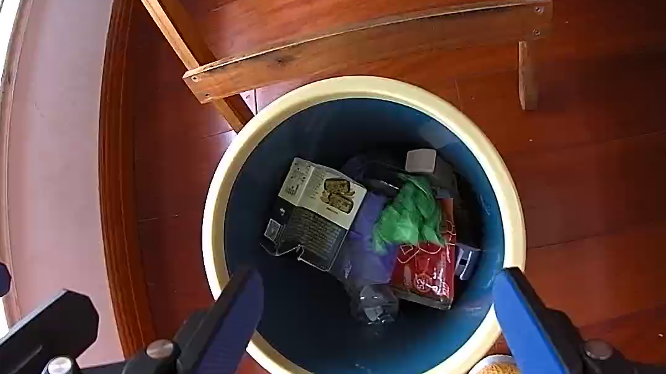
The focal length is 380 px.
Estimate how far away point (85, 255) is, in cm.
47.2
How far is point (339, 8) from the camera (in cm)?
56.4
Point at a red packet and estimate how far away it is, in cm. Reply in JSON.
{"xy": [423, 268], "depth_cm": 37.3}
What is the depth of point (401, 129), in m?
0.343
